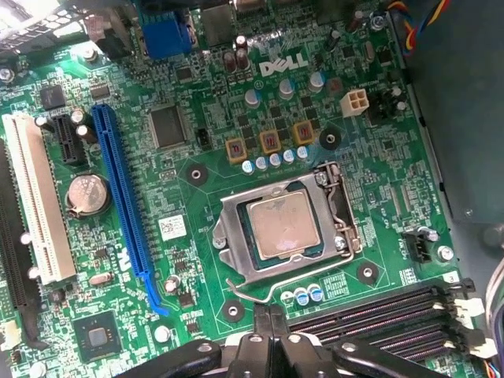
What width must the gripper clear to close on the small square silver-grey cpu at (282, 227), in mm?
32 millimetres

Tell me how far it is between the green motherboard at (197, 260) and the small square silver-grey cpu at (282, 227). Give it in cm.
5 centimetres

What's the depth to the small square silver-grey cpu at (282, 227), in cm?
16 centimetres

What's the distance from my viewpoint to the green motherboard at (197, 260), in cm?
16 centimetres

